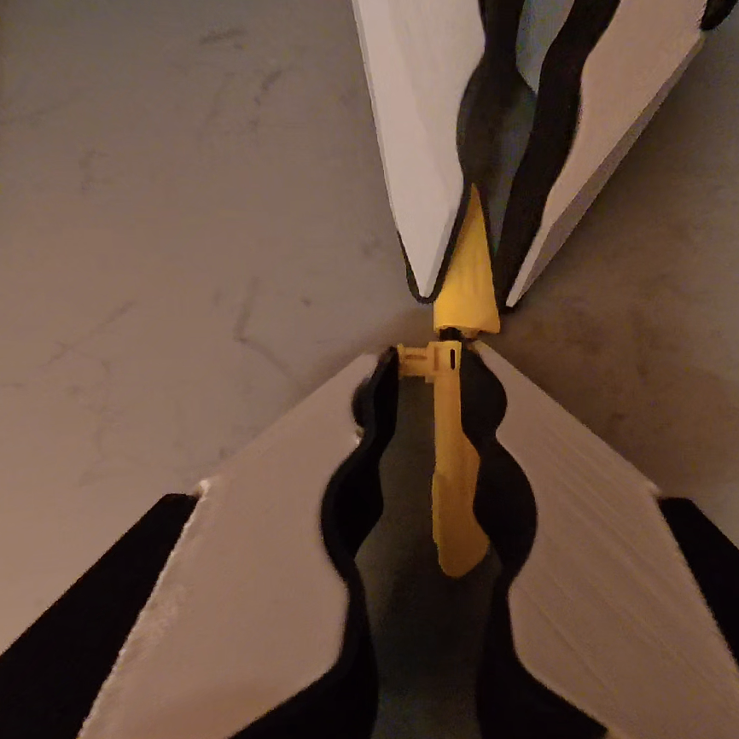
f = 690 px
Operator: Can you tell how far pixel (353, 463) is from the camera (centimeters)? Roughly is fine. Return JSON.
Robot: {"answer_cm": 10}
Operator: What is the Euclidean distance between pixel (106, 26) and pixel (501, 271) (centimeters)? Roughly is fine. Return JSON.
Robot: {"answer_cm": 11}
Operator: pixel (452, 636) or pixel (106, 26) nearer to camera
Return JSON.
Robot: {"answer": "pixel (452, 636)"}
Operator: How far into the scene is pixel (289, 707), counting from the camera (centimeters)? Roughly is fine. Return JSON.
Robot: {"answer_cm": 7}
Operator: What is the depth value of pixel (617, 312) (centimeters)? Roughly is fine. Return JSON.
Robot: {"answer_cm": 16}
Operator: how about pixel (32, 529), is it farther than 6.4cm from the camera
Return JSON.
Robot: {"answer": true}
